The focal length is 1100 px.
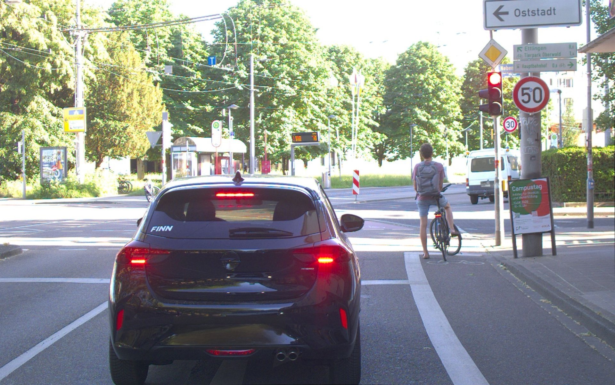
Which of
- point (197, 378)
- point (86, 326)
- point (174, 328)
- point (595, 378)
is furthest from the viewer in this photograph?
point (86, 326)

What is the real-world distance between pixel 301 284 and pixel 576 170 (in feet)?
102

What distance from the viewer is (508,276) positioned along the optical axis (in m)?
15.3

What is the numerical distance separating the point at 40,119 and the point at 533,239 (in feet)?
137

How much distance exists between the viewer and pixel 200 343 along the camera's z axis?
6851mm

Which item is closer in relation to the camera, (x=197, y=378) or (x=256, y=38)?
(x=197, y=378)

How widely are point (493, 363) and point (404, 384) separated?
1086 mm

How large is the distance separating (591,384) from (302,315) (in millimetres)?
2289

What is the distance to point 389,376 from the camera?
26.3 feet

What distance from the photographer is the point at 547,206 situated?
37.4 meters

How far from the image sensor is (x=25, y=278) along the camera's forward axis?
1447 cm

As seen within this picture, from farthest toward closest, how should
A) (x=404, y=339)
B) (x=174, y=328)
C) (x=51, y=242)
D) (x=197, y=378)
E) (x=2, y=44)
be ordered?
(x=2, y=44) → (x=51, y=242) → (x=404, y=339) → (x=197, y=378) → (x=174, y=328)

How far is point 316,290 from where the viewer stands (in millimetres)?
6942

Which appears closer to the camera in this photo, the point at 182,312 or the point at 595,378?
the point at 182,312

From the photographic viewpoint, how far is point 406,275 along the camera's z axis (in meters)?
15.4

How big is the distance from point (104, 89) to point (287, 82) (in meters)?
14.2

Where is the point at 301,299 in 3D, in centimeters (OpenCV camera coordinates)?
(-2, 70, 695)

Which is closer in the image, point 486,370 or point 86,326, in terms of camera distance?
point 486,370

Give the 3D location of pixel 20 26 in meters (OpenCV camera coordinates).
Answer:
(-15.29, -8.62, 58.88)

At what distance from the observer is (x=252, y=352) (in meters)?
6.88

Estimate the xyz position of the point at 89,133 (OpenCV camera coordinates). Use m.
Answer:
(-10.95, -2.76, 55.75)

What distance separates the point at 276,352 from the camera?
688cm

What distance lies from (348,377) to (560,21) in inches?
451
